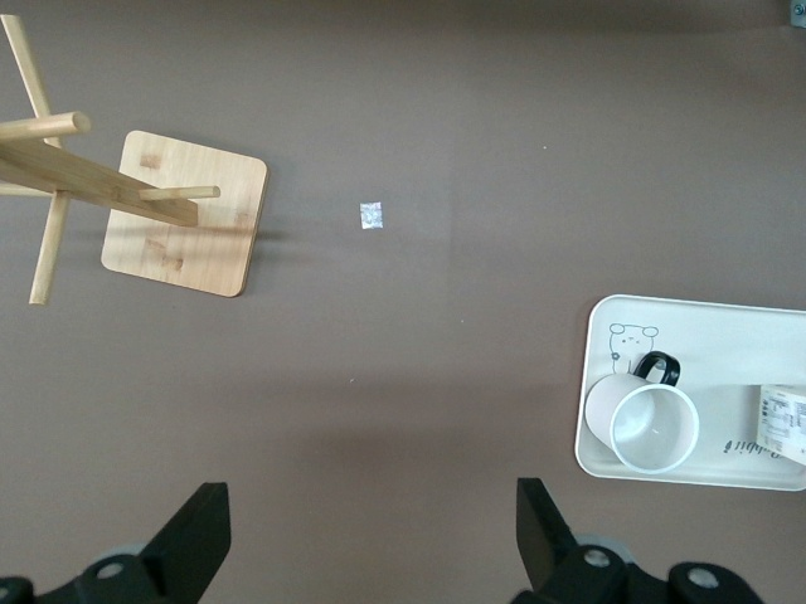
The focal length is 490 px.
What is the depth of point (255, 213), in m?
0.554
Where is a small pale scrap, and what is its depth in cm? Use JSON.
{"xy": [370, 210], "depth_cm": 56.7}
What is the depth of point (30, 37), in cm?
54.5
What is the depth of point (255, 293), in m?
0.567
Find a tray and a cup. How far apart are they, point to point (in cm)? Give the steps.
Tray: at (732, 349), depth ≈ 58.7 cm
Cup: at (647, 420), depth ≈ 58.8 cm
Difference across the image ≈ 13.5 cm
Depth difference = 58.8 - 58.7 = 0.1 cm
Total distance = √(difference across the image² + depth difference²) = √(13.5² + 0.1²) = 13.5 cm
